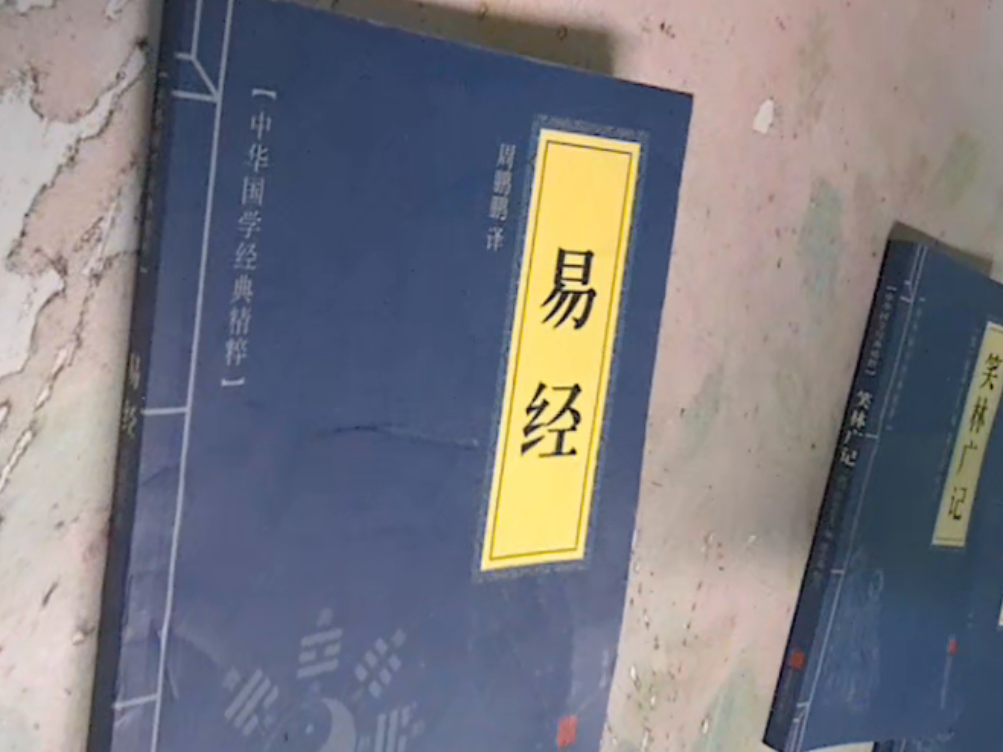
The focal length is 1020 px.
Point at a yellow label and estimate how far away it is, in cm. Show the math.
Pixel: (583, 184)
Edge pixels: (533, 564), (590, 136)
Apparent span = sqrt((590 - 533)^2 + (564 - 136)^2) = 432 px
Actual span: about 9.0 cm
Depth = focal length * actual span / apparent span = 1020 * 9.0 / 432 = 21.2 cm
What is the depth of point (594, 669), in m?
0.248
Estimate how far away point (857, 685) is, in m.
0.409
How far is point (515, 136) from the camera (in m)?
0.209
